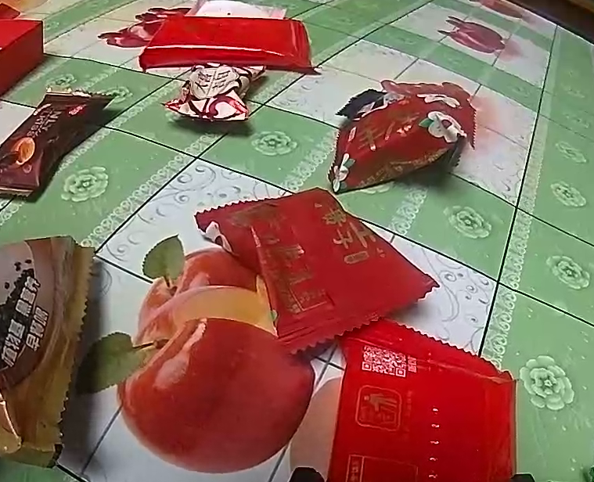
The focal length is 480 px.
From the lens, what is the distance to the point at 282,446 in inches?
4.92

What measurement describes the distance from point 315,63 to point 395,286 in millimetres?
197

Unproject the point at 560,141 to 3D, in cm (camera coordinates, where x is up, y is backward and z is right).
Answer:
(7.6, -28.5, 17.0)

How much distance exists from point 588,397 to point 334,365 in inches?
3.75

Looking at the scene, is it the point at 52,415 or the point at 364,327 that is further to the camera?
the point at 364,327

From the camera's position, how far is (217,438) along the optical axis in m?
0.12

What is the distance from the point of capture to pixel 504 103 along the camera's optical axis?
0.31 m

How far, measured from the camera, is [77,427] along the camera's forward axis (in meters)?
0.12

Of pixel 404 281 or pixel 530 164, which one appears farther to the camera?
pixel 530 164

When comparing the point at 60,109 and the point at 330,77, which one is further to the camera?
the point at 330,77

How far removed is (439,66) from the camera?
0.33 metres

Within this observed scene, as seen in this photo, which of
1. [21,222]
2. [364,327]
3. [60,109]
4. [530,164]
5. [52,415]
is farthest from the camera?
[530,164]

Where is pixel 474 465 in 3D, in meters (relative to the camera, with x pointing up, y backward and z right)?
(-0.057, -0.106, 0.044)

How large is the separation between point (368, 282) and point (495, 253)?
0.246 ft

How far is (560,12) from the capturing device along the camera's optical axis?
102.0 cm

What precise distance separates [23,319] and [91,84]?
196mm

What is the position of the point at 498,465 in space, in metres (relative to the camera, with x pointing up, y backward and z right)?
(-0.059, -0.109, 0.052)

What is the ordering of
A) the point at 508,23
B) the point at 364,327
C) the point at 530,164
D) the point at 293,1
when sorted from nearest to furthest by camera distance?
the point at 364,327 < the point at 530,164 < the point at 293,1 < the point at 508,23

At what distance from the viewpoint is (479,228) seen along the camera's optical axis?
0.664 feet

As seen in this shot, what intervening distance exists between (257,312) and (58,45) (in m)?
0.28

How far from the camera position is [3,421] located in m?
0.09

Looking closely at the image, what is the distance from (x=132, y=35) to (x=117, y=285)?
233 mm

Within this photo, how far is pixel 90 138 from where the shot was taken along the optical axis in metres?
0.22
